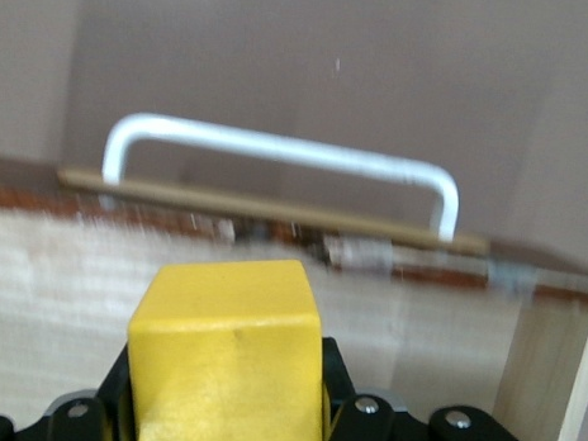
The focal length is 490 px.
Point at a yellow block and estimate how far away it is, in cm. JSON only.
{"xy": [226, 356], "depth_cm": 12.9}
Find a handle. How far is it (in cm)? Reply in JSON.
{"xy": [284, 148], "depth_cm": 22.3}
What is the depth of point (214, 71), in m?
0.357
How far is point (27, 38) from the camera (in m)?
0.343
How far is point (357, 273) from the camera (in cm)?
19.4
